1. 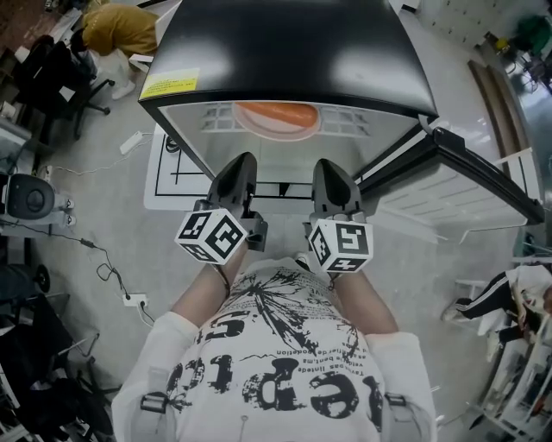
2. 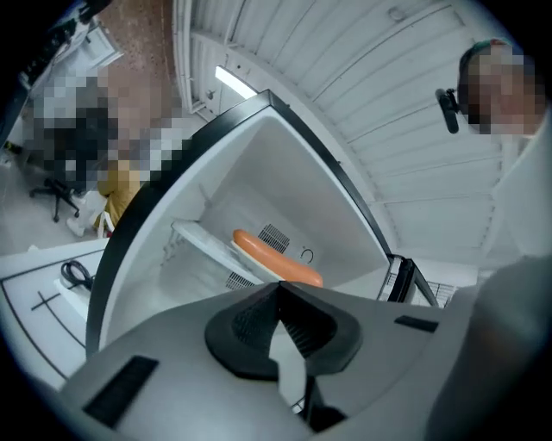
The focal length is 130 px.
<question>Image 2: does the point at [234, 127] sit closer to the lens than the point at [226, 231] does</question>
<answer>yes</answer>
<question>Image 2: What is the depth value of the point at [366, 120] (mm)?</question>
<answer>1116 mm</answer>
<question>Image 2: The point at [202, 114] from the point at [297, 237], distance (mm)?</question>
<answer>3732 mm</answer>
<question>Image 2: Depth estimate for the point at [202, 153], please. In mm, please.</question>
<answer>92 mm</answer>
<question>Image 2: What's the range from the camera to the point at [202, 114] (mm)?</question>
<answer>2368 mm</answer>
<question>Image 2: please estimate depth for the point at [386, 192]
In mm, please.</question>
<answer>1748 mm</answer>
